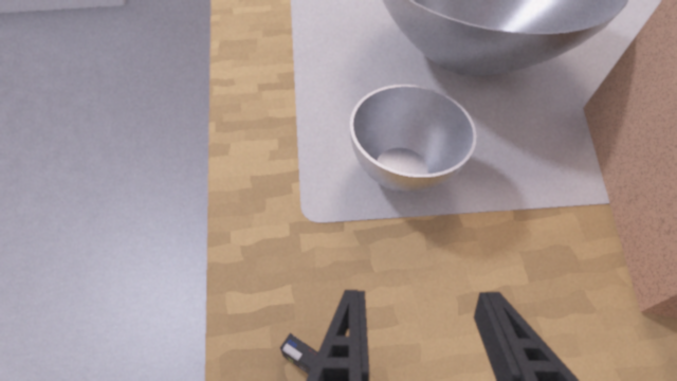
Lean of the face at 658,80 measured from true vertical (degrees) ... 0°
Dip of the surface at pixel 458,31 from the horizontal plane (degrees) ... 78°
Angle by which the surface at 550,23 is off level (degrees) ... 48°
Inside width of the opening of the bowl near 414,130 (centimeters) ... 8.1 centimeters
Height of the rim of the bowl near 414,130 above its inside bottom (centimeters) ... 4.4 centimeters
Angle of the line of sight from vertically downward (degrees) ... 35°
